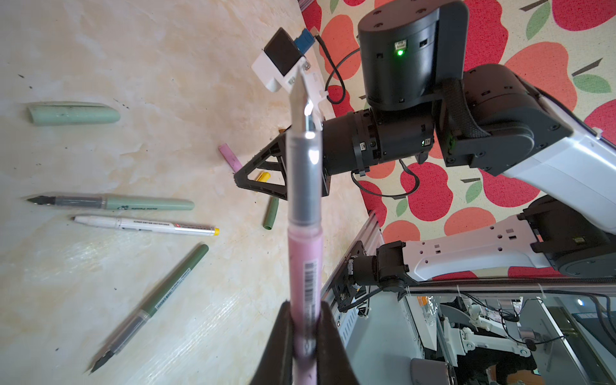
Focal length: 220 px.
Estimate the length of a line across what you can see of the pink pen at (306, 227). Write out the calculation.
Actual size ≈ 1.0 cm
Opposite edges: (288, 227), (321, 227)
Size in pixels = 321 − 288 = 33 px
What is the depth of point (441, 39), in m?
0.149
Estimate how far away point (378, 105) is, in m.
0.189
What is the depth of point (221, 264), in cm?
27.4
